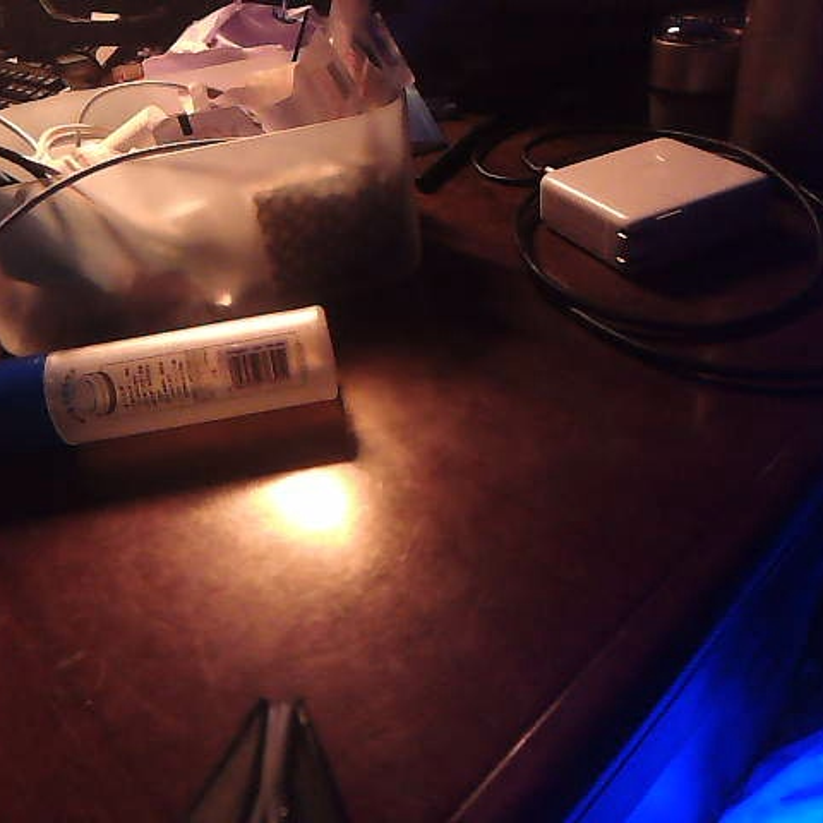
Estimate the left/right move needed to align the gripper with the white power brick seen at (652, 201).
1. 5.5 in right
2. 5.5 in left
1
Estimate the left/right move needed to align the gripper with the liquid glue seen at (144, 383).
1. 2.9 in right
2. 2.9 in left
2
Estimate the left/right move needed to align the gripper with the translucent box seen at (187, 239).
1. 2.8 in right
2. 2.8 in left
2
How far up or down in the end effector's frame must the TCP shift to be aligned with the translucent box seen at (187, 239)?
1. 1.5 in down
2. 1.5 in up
1
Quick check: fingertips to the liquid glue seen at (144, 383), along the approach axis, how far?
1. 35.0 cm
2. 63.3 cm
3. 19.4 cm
3
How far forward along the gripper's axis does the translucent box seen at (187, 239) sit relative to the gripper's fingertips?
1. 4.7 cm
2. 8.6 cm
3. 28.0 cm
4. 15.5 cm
3
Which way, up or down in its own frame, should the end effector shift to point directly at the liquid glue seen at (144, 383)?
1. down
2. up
1
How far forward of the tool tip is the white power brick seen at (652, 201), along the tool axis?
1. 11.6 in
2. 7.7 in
1
